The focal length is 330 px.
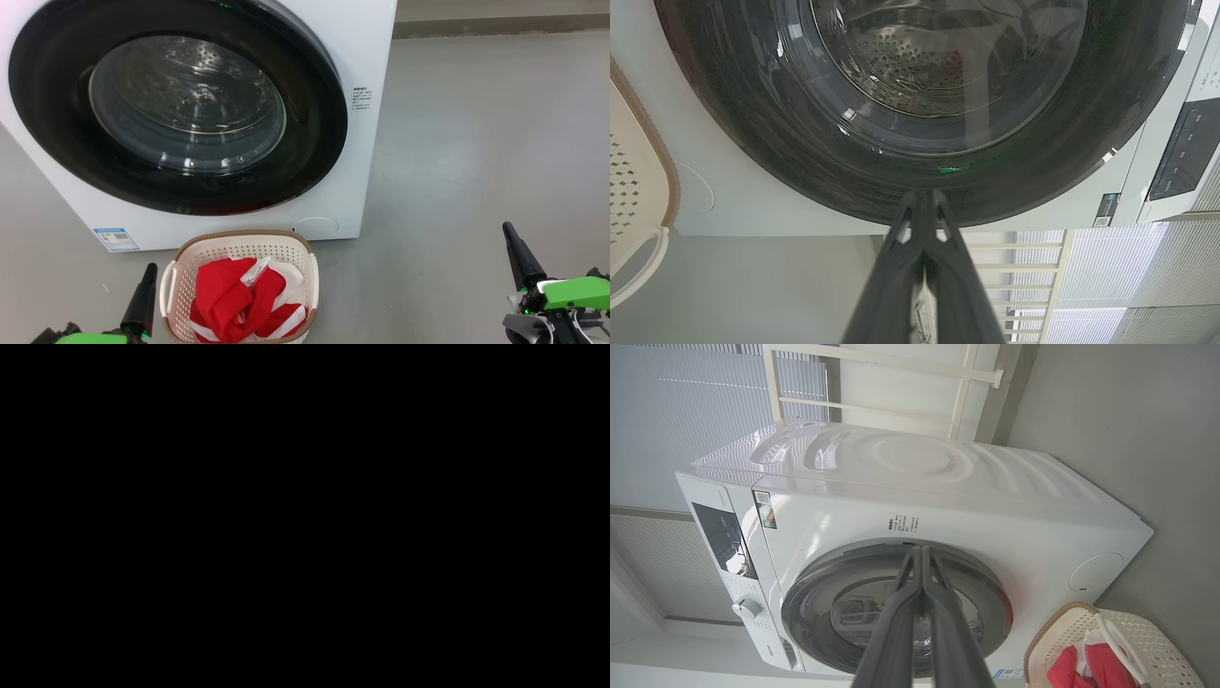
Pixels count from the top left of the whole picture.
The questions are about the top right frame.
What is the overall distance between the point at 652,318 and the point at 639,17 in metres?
0.475

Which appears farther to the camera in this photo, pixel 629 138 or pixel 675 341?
pixel 675 341

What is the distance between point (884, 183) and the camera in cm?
43.7

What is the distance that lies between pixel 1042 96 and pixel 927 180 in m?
0.180

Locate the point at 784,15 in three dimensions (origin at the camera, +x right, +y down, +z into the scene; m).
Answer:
(-0.139, -0.167, 0.344)

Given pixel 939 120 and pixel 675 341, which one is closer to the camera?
pixel 939 120

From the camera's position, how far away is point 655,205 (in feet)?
1.380

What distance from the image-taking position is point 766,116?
37.4 cm

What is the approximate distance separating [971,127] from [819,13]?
222 mm

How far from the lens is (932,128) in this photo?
42.7 cm

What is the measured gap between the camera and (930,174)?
0.440 m

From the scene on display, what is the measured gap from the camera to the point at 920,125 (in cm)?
42.8

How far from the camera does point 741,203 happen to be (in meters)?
0.480

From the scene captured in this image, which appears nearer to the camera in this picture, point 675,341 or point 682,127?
point 682,127

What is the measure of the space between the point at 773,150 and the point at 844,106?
0.329 ft

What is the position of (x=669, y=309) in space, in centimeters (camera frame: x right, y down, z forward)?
(-43.5, 24.4, 58.3)

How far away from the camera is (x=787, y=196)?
0.461 metres

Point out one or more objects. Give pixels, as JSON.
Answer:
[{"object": "bare steel drum", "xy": [907, 57]}]
